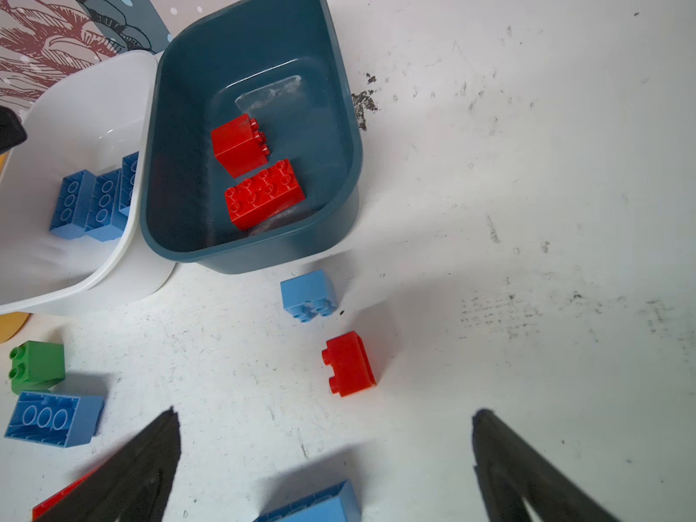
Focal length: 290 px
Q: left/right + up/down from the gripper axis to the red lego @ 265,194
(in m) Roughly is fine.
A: 0.05m to the left, 0.02m up
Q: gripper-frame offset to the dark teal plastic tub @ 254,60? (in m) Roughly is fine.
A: 0.07m to the left, 0.12m up, 0.31m forward
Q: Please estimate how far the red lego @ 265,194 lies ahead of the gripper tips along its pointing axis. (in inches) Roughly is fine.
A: ~7in
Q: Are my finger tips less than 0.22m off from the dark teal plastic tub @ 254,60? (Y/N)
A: N
